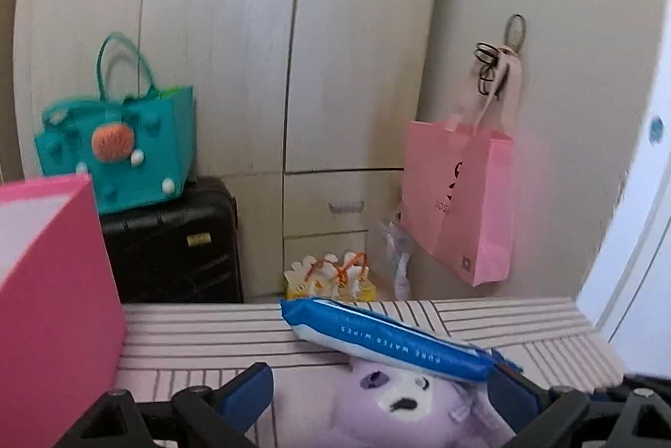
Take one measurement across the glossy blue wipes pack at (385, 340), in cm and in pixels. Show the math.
Actual size ≈ 2.3 cm
Endpoints: (379, 363), (392, 319)
Apparent size = √((392 − 379)² + (363 − 319)²) = 46 px
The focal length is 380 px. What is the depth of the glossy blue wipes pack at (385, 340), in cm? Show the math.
Distance = focal length × actual size ÷ apparent size = 380 × 2.3 ÷ 46 = 19.0 cm
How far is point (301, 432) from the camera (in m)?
0.184
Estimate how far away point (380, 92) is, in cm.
87.4
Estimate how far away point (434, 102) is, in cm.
88.4
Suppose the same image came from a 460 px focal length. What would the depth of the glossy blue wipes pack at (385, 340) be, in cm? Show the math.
Distance = focal length × actual size ÷ apparent size = 460 × 2.3 ÷ 46 = 23.0 cm
